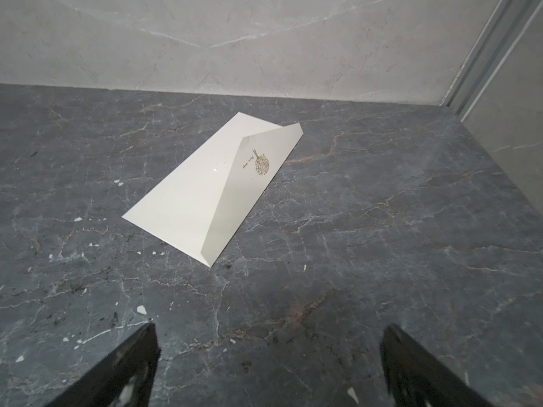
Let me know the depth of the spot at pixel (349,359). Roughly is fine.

160 mm

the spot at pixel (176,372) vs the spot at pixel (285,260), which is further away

the spot at pixel (285,260)

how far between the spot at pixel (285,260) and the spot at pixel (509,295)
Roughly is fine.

190 mm

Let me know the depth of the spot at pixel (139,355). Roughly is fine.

81 mm

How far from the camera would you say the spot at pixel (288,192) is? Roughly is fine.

258 mm

